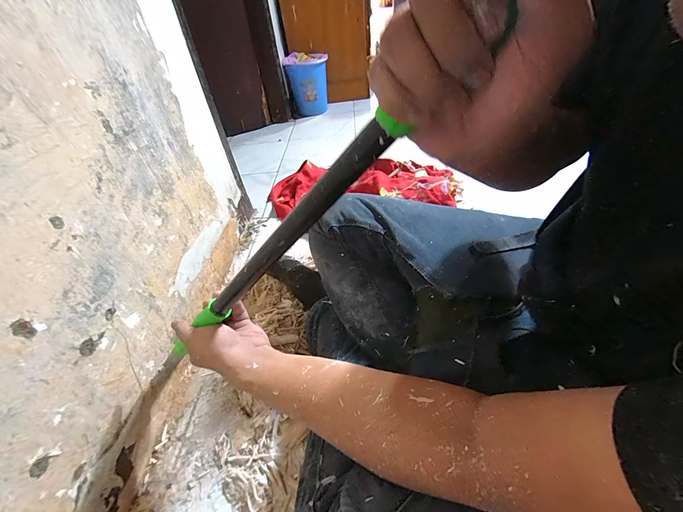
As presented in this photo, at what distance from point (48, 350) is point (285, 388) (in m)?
0.265

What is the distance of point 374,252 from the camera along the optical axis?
47.0 centimetres

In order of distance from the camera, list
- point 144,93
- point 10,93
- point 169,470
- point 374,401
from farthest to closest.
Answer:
point 144,93, point 169,470, point 10,93, point 374,401

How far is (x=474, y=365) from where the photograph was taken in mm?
331

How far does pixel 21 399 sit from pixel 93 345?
8.7cm

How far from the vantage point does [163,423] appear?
50.2cm

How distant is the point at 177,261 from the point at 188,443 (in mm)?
303

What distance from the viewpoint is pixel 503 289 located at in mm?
390

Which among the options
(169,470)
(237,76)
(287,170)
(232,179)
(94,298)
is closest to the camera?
(94,298)

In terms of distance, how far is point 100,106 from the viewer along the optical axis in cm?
41.9

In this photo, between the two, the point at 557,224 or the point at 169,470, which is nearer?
the point at 557,224

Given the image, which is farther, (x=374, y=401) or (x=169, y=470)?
(x=169, y=470)

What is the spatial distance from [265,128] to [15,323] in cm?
143.0

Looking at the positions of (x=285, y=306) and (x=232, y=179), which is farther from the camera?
(x=232, y=179)

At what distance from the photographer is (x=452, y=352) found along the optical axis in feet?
1.146

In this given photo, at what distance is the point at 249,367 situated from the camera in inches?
13.39

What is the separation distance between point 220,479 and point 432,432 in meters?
0.366

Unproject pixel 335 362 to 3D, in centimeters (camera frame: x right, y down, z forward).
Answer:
(-0.6, 11.6, 33.1)

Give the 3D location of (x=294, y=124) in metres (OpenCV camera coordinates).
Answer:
(-0.245, -0.691, 1.590)

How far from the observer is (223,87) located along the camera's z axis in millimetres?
1366

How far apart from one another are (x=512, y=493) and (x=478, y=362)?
0.482 ft

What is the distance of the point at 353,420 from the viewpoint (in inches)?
10.52

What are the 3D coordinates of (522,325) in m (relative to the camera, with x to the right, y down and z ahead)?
(0.208, 0.080, 0.347)
